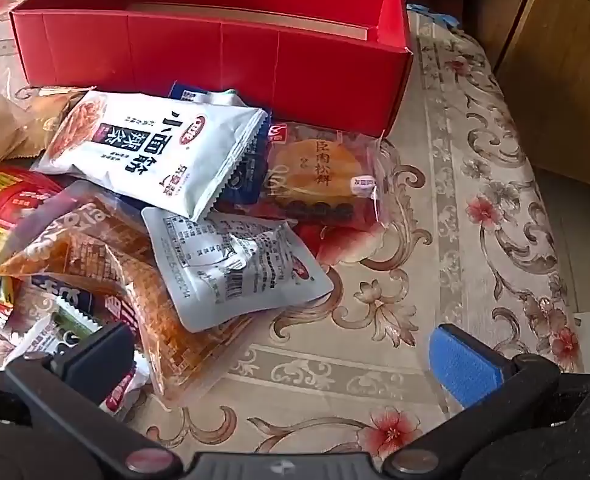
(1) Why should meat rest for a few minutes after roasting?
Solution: Resting lets the juices settle back into the meat, so less runs out when it is cut.
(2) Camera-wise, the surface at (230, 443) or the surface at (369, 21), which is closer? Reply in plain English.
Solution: Between the surface at (230, 443) and the surface at (369, 21), the one more in the foreground is the surface at (230, 443).
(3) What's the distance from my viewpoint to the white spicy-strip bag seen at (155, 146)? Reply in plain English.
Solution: Looking through the camera, the white spicy-strip bag seen at (155, 146) is about 22.5cm away.
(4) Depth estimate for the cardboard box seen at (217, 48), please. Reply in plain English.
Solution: From where the picture was taken, the cardboard box seen at (217, 48) is about 26.2cm away.
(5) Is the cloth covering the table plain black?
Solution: No, it is a beige cloth with a pattern of flowers and scrolls.
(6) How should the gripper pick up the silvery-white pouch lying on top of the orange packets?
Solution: Grip it gently by an edge, without squeezing hard.
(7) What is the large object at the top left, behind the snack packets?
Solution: It is a red cardboard box with an open top.
